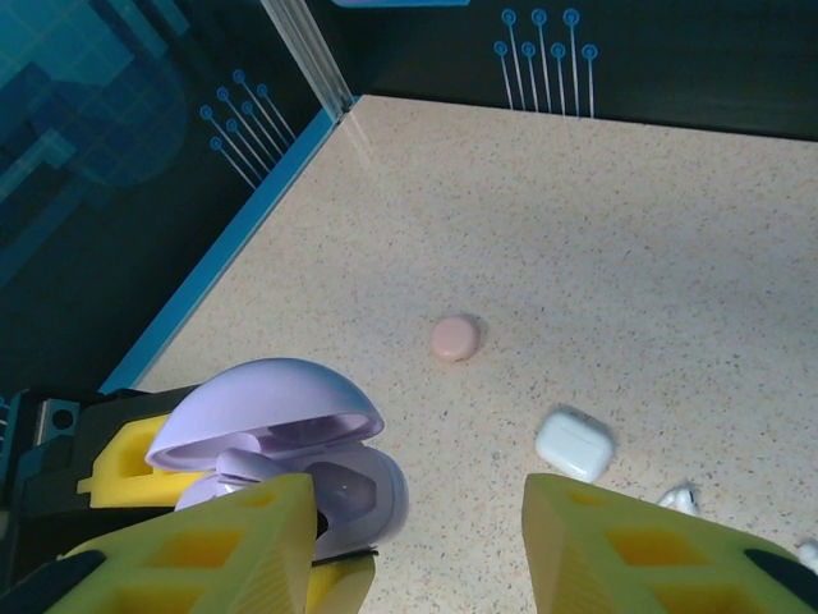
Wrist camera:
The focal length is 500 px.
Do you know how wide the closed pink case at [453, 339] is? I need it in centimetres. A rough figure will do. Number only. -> 5
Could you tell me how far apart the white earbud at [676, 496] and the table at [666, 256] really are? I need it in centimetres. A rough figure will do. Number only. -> 23
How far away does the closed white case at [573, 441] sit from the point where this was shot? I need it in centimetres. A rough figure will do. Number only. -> 41
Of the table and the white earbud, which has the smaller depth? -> white earbud
